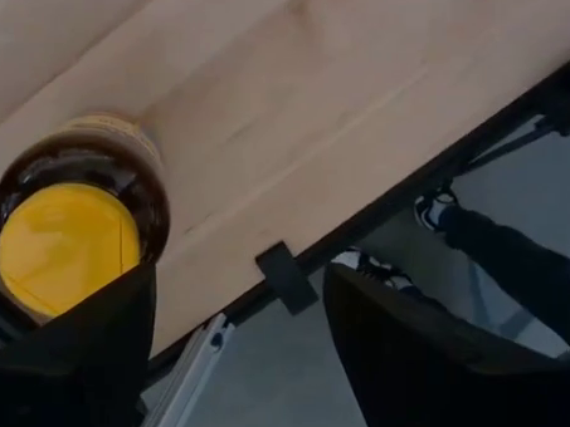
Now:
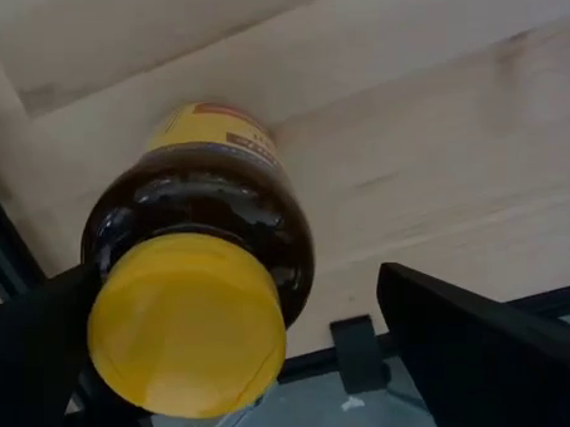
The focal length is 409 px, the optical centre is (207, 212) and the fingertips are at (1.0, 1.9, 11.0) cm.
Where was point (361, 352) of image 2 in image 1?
[288, 275]
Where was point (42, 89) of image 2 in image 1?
out of view
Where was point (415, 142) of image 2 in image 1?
[260, 90]
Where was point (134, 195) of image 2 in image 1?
[18, 179]
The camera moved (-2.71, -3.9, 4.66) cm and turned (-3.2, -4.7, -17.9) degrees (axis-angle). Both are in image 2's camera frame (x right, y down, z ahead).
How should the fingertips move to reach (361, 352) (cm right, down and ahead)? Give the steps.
Same point in image 1: (288, 275)
Lens distortion: small
With the camera's turn undone = (288, 275) rotated by (3.2, 4.7, 17.9) degrees = (302, 280)
Parallax in y = 280 - 352 = -72 px
Pixels from centre = 280 - 212 = 68 px
Depth = (focal length * move down - pixels from centre * move ahead) / parallax = (409 * (-3.9) - 68 * 4.66) / (-72) = (-1595.1 - 316.88) / (-72) = -1911.98 / (-72) = 26.6 cm
Right of the camera = (x - centre x) * depth / focal length = (361 - 207) * 26.6 / 409 = 10.0 cm
Down from the camera = (y - centre y) * depth / focal length = (352 - 212) * 26.6 / 409 = 9.1 cm
From the fingertips = (right, down, depth) - fingertips = (10.0, 9.1, 26.6) - (1.0, 1.9, 11.0) = (9.0, 7.2, 15.6) cm
Is that point where the fingertips would close? no
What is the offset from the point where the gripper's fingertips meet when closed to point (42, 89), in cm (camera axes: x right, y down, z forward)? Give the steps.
Same point in image 1: out of view, so can't triangulate
Depth ≈ 20.7 cm
Right of the camera ≈ -8.5 cm
Down from the camera ≈ -6.3 cm
From the fingertips = (right, down, depth) - fingertips = (-8.5, -6.3, 20.7) - (1.0, 1.9, 11.0) = (-9.5, -8.2, 9.7) cm
Is that point where the fingertips would close? no
